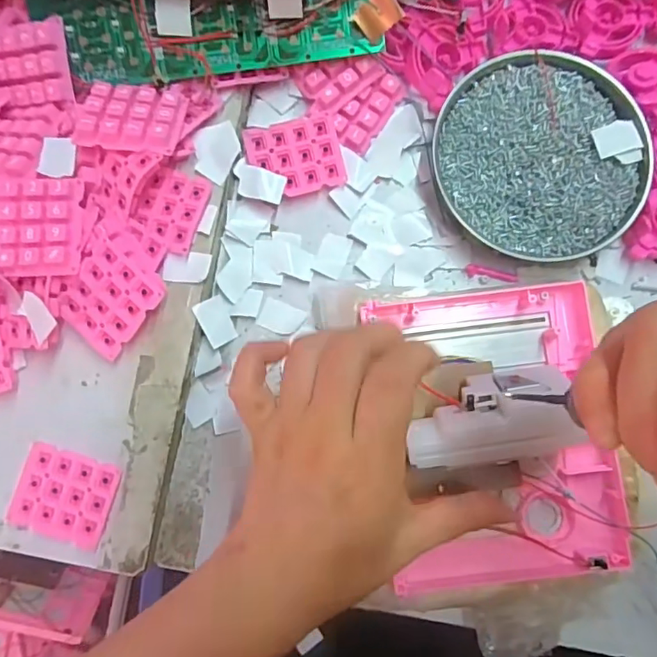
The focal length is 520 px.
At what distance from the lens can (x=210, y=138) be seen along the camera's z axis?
35.0cm

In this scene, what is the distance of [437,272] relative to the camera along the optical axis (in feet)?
1.146

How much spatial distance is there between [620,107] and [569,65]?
4.3 centimetres

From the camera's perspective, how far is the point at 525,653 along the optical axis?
0.942 feet

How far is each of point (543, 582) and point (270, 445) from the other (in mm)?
180

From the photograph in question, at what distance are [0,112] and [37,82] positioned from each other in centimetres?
3.0

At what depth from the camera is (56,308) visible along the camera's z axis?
32.1cm

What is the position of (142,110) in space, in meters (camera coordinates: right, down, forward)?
(-0.112, -0.131, 0.323)

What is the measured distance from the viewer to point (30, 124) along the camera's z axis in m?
0.339

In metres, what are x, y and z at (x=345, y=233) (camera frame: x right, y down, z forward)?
(0.012, -0.063, 0.353)

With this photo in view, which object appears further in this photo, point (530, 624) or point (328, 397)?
point (530, 624)

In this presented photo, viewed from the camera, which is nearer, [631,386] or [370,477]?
[631,386]

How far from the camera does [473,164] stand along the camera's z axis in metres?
0.351

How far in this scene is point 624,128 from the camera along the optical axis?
0.339m

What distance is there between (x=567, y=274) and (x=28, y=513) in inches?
14.64

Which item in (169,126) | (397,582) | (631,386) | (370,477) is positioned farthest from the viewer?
(169,126)

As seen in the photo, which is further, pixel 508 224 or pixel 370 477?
pixel 508 224

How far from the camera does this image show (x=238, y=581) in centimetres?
23.2

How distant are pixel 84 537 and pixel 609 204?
0.383 meters

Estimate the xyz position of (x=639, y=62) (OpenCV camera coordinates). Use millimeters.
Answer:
(204, -174, 348)

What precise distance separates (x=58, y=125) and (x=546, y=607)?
41.1 cm

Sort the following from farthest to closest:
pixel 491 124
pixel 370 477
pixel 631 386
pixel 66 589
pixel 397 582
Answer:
pixel 66 589 > pixel 491 124 > pixel 397 582 > pixel 370 477 > pixel 631 386

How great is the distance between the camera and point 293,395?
0.236m
